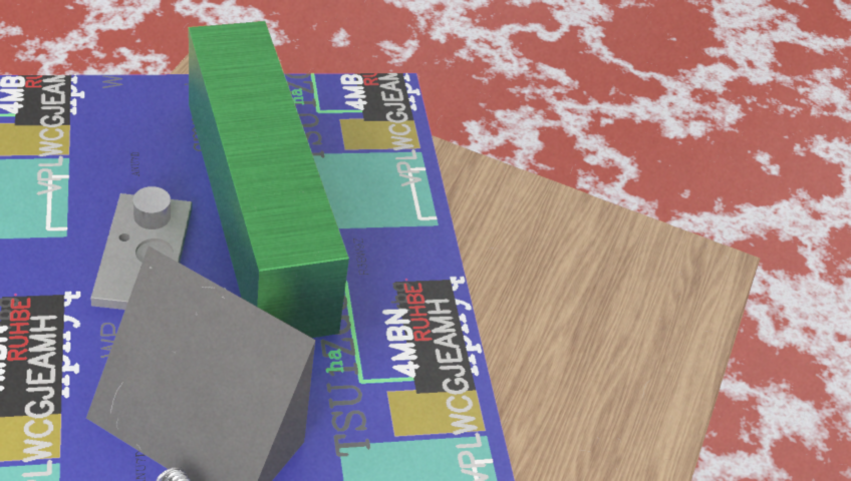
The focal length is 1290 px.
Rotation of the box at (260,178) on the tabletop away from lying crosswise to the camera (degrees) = 73
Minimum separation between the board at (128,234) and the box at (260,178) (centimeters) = 1.9
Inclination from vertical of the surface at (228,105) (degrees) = 90
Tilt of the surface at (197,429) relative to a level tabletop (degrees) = 58
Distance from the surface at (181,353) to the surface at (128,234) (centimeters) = 16.9
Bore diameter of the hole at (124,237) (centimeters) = 0.8
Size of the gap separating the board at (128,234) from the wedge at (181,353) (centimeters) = 3.5
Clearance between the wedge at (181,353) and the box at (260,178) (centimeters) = 4.5
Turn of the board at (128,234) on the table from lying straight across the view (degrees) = 88
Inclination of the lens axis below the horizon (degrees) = 46
